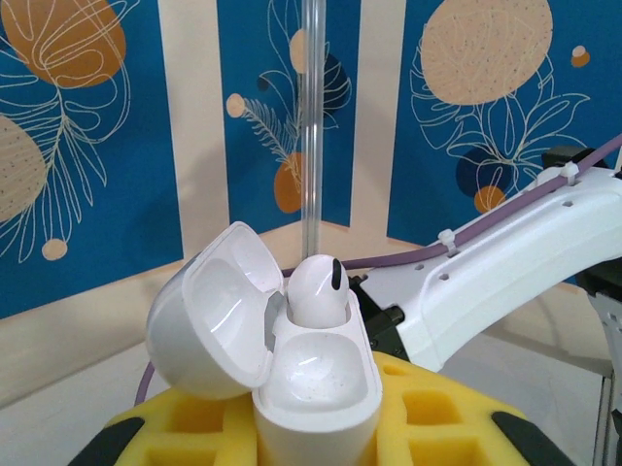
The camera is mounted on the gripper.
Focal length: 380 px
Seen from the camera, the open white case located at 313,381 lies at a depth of 60 mm.
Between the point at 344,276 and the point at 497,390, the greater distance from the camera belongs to the point at 497,390.
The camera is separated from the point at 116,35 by 607 mm.
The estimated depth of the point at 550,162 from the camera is 284 mm.
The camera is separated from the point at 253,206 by 919 mm.
